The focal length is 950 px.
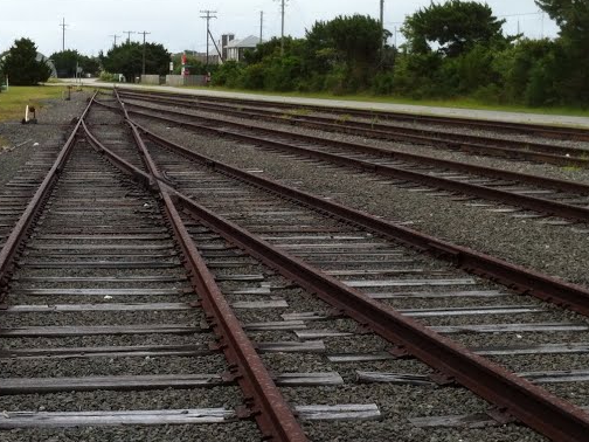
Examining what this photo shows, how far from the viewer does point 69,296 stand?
690 centimetres

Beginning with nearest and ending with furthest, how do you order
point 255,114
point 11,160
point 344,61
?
point 11,160
point 255,114
point 344,61

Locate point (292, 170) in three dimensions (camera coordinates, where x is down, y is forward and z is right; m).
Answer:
(-0.86, 15.99, -0.03)

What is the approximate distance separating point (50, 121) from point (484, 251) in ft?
84.2

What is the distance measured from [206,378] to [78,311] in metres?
1.78

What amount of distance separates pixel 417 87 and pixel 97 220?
147 ft

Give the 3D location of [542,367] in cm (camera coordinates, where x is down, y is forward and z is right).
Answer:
(82, 532, 139)

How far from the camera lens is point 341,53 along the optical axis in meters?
64.2

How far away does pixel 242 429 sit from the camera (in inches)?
171

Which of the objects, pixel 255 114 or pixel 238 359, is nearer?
pixel 238 359

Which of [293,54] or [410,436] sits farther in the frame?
[293,54]

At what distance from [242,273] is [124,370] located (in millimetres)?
2650

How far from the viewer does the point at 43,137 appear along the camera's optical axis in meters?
24.5

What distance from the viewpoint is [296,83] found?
2749 inches

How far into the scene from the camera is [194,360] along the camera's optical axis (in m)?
5.38

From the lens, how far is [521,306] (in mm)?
6737

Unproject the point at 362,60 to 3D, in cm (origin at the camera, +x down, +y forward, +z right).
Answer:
(-1056, 6235, 448)

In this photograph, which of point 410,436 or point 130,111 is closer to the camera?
point 410,436

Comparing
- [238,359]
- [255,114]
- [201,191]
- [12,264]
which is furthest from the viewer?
[255,114]

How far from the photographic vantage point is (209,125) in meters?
26.8

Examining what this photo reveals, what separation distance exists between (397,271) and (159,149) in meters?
12.8

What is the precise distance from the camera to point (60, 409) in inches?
180

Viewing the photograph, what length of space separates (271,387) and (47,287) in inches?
127
